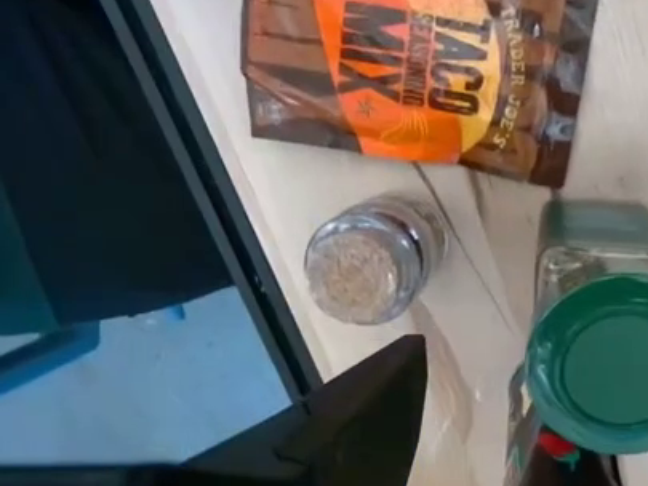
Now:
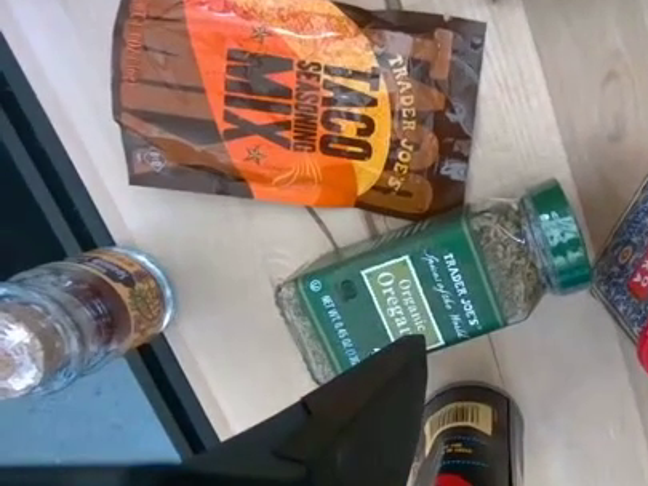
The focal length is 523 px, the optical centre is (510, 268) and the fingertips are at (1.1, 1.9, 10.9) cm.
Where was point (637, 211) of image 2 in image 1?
out of view
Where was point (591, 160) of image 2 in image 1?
out of view
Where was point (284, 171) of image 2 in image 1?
[392, 125]
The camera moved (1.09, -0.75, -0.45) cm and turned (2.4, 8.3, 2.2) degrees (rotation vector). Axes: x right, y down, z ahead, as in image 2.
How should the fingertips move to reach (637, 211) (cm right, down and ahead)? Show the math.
Match in image 1: out of view, so can't triangulate
Estimated depth: about 20.9 cm
Right of the camera = (x - centre x) * depth / focal length = (637 - 510) * 20.9 / 523 = 5.1 cm
Down from the camera = (y - centre y) * depth / focal length = (211 - 268) * 20.9 / 523 = -2.3 cm
From the fingertips = (right, down, depth) - fingertips = (5.1, -2.3, 20.9) - (1.1, 1.9, 10.9) = (4.0, -4.2, 10.0) cm
Would the fingertips close on that exact spot? no
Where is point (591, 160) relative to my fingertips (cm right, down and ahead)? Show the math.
Match in image 1: out of view, so can't triangulate
Estimated depth: about 21.3 cm
Right of the camera = (x - centre x) * depth / focal length = (591 - 510) * 21.3 / 523 = 3.3 cm
Down from the camera = (y - centre y) * depth / focal length = (160 - 268) * 21.3 / 523 = -4.4 cm
From the fingertips = (right, down, depth) - fingertips = (3.3, -4.4, 21.3) - (1.1, 1.9, 10.9) = (2.2, -6.3, 10.4) cm
Would the fingertips close on that exact spot? no
